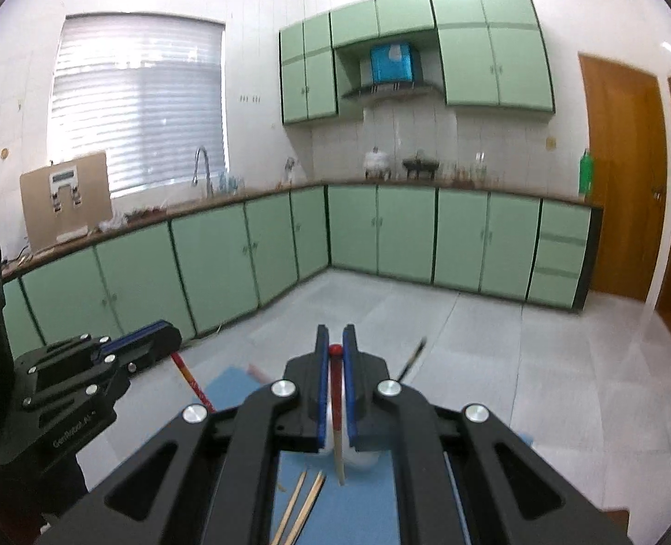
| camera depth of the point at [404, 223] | 2.0 m |
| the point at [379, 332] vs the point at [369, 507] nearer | the point at [369, 507] |
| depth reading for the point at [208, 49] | 1.6 m |
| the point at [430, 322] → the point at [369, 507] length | 1.4 m |
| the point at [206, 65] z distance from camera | 1.6 m |
